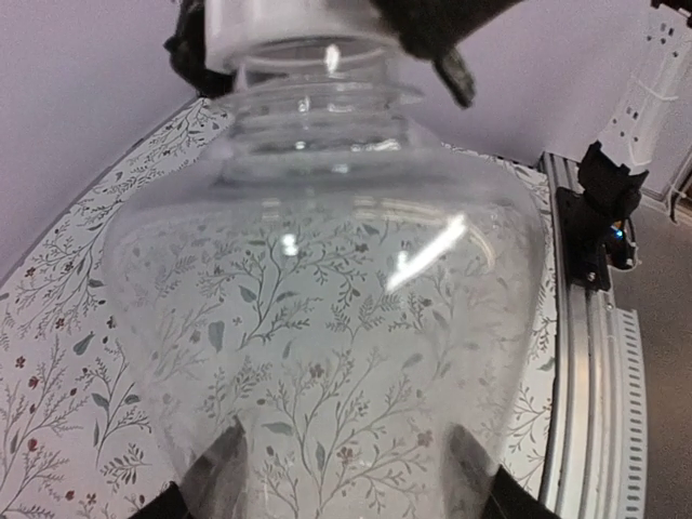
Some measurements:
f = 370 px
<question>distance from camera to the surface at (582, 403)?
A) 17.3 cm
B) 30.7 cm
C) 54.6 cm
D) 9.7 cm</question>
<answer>B)</answer>
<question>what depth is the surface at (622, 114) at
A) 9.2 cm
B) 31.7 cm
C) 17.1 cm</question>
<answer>B)</answer>
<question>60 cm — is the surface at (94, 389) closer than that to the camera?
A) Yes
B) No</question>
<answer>A)</answer>
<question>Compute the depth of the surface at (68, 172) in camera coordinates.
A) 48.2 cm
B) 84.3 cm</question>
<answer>A)</answer>
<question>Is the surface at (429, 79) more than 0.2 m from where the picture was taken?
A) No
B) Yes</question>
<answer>B)</answer>
